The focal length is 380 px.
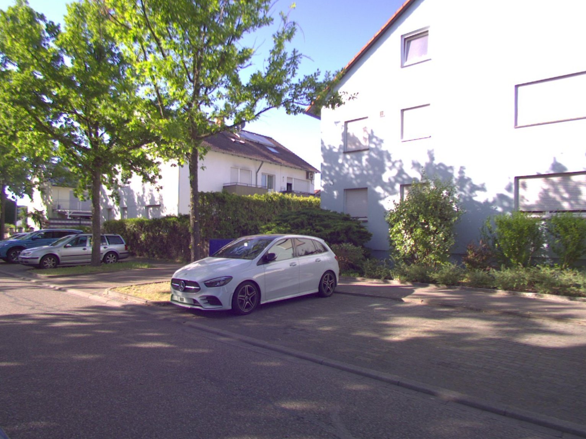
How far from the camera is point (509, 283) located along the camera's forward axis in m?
9.51

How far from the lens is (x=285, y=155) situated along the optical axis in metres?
34.1

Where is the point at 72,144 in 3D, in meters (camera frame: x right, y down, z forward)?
(-8.92, -2.94, 15.04)

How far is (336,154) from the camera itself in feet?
52.2

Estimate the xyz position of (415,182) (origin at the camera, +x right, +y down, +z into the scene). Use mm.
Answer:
(4340, -1265, 13772)

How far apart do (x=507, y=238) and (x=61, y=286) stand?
12.9m

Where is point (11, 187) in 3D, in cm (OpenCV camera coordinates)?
(-1914, -215, 2508)

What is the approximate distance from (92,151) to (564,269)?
17.6 m

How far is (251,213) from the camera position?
19529 mm

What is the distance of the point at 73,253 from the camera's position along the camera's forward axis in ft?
51.9

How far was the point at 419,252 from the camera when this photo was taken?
1173 cm

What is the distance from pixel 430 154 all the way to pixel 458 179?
4.22ft

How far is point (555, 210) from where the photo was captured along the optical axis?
37.5ft

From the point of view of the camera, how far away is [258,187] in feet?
94.5

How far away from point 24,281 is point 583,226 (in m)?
16.8

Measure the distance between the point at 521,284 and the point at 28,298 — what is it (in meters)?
11.9

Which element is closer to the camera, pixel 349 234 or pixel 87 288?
pixel 87 288

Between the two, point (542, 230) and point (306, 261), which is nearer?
point (306, 261)

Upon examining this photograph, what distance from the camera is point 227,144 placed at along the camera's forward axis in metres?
28.1

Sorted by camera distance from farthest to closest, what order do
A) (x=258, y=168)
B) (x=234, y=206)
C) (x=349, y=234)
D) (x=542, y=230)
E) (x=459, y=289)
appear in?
(x=258, y=168) > (x=234, y=206) > (x=349, y=234) > (x=542, y=230) > (x=459, y=289)

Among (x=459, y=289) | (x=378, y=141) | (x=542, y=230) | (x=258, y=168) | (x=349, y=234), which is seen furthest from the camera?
(x=258, y=168)

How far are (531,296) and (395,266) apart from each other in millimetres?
3714

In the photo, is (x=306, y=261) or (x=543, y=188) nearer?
(x=306, y=261)
